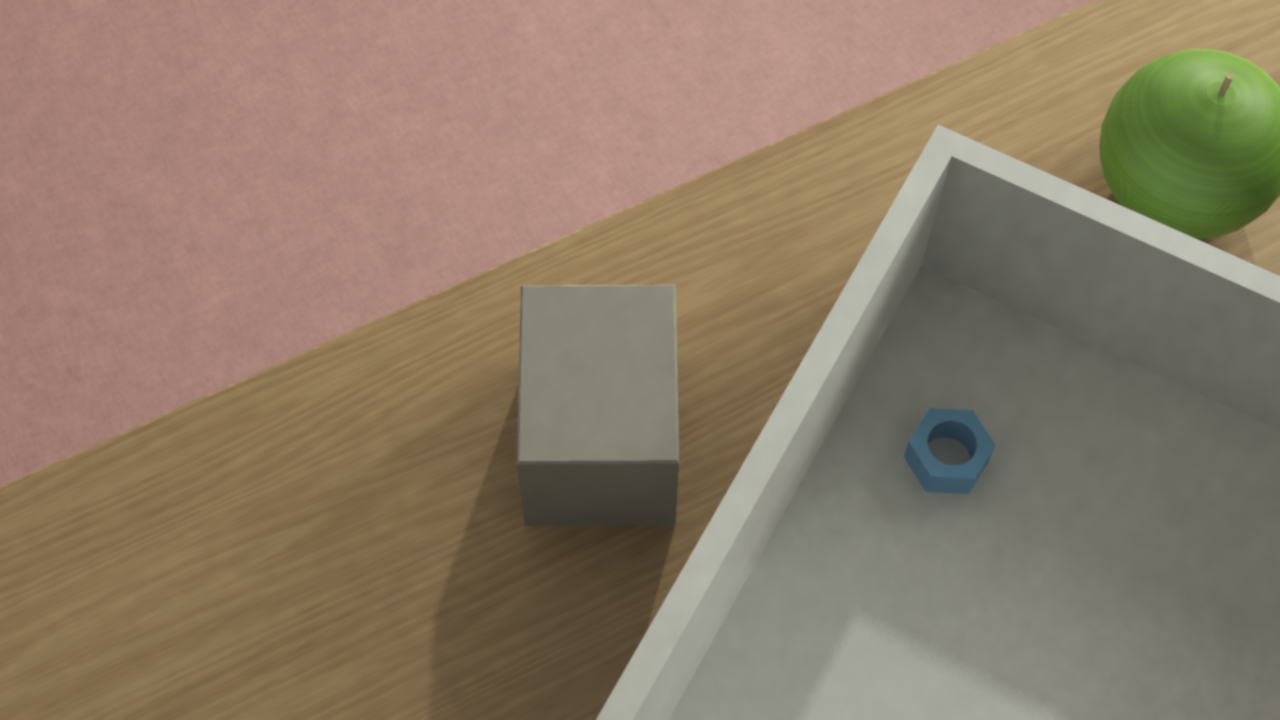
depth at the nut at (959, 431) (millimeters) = 644
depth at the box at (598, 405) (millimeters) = 600
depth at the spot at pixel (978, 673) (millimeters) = 612
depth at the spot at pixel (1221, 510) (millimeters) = 639
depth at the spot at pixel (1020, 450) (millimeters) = 649
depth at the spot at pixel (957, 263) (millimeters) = 670
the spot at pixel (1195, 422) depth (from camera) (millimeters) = 654
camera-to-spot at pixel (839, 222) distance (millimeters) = 694
